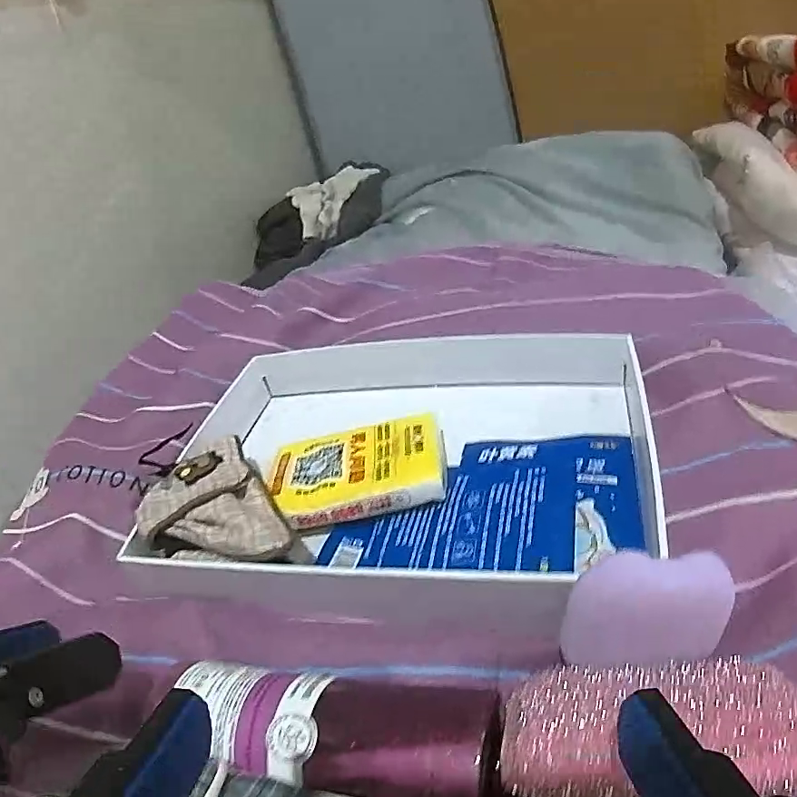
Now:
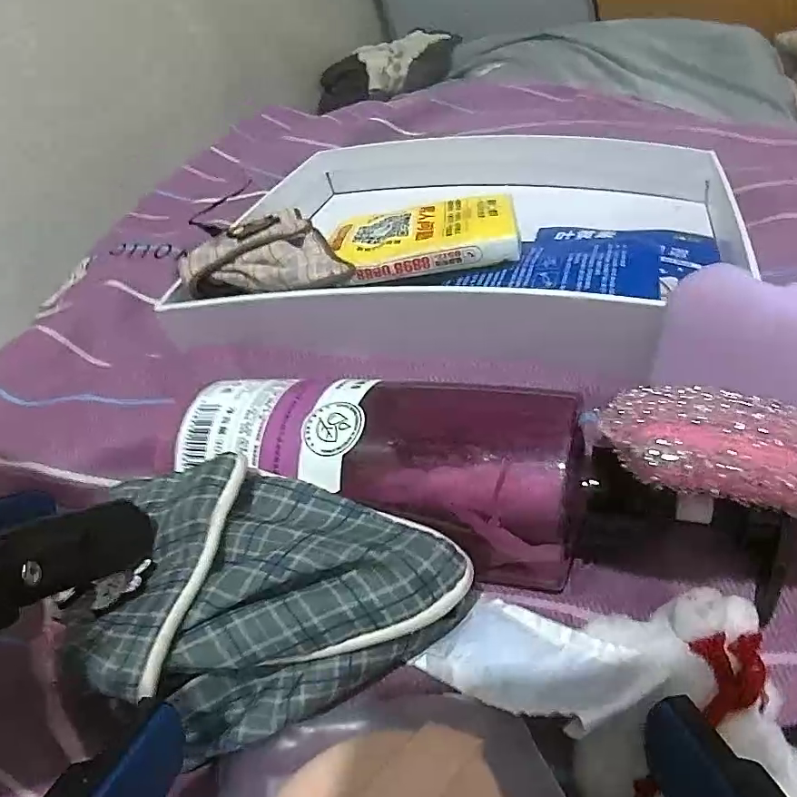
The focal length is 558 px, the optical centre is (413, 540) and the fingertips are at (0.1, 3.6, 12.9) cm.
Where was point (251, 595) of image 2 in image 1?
out of view
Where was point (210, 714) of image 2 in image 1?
out of view
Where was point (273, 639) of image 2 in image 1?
out of view
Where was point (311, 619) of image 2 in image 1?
out of view
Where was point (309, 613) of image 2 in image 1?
out of view
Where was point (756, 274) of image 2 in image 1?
[660, 520]
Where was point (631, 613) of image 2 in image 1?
out of view
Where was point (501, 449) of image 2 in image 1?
[429, 739]
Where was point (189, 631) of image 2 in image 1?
out of view
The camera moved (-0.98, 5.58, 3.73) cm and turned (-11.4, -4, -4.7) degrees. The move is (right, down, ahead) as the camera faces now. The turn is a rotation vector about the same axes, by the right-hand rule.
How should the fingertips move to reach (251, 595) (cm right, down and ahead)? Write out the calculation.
In image 1: out of view, so can't triangulate
Depth by eye ~ 11.5 cm
Right of the camera = (x - centre x) * depth / focal length = (251 - 413) * 11.5 / 558 = -3.3 cm
Down from the camera = (y - centre y) * depth / focal length = (595 - 540) * 11.5 / 558 = 1.1 cm
From the fingertips = (right, down, depth) - fingertips = (-3.3, 1.1, 11.5) - (0.1, 3.6, 12.9) = (-3.4, -2.5, -1.4) cm
Between the fingers? no
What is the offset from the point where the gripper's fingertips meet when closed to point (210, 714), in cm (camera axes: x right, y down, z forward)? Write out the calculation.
In image 1: out of view, so can't triangulate
Depth by eye ~ 11.0 cm
Right of the camera ~ -4.4 cm
Down from the camera ~ 3.7 cm
From the fingertips = (right, down, depth) - fingertips = (-4.4, 3.7, 11.0) - (0.1, 3.6, 12.9) = (-4.5, 0.1, -1.9) cm
Between the fingers? maybe
